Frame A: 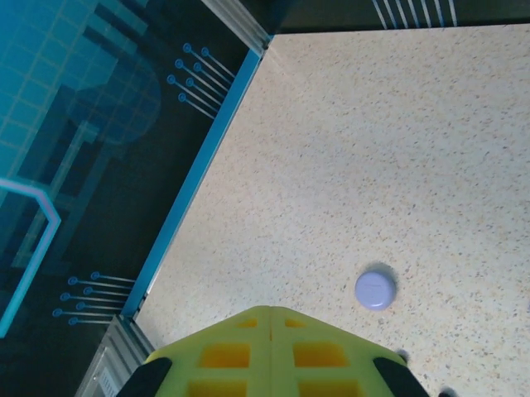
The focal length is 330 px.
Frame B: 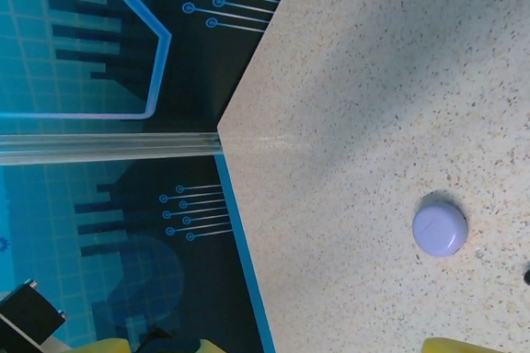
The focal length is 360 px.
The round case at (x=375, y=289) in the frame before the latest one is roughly 48 mm across.
